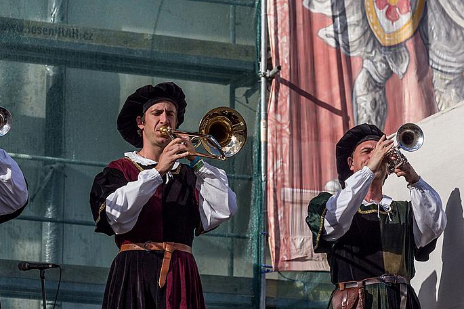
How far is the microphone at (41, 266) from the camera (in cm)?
1012.4
